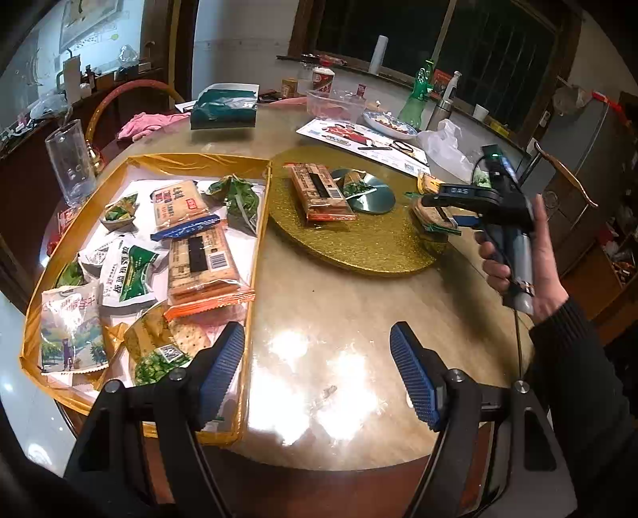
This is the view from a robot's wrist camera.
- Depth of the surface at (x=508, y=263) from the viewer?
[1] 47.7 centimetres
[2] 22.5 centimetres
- 2
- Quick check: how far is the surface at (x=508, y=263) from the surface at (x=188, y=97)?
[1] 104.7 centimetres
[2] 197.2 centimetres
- 2
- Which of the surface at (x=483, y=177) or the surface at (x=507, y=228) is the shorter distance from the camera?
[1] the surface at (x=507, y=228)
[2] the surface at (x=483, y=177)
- 1
